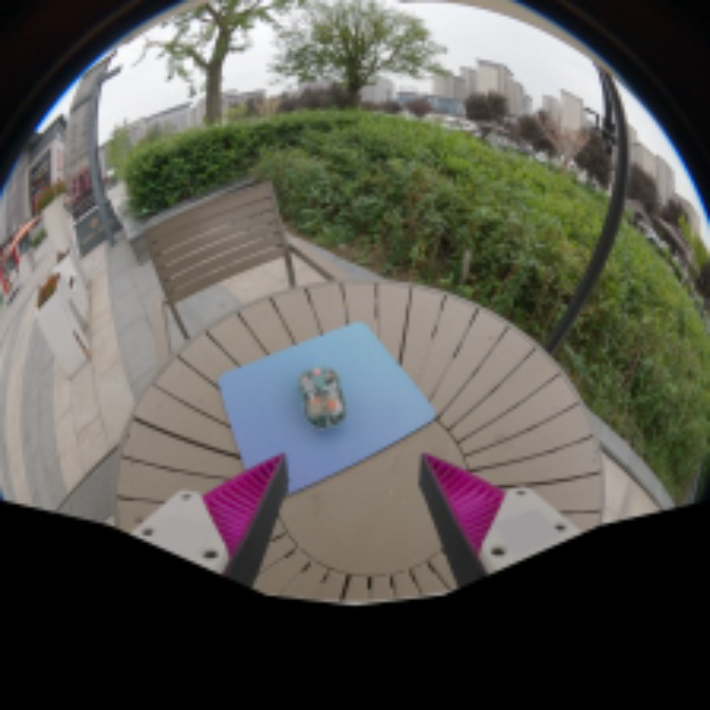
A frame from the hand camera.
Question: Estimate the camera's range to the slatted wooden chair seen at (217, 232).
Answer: The depth is 77.7 cm.

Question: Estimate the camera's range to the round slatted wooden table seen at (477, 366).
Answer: The depth is 43.2 cm.

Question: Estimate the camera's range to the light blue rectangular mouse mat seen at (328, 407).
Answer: The depth is 34.1 cm.

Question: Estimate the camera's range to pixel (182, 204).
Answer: The depth is 225.6 cm.

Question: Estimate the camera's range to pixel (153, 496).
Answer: The depth is 26.6 cm.

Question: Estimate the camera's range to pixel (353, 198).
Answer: The depth is 200.5 cm.

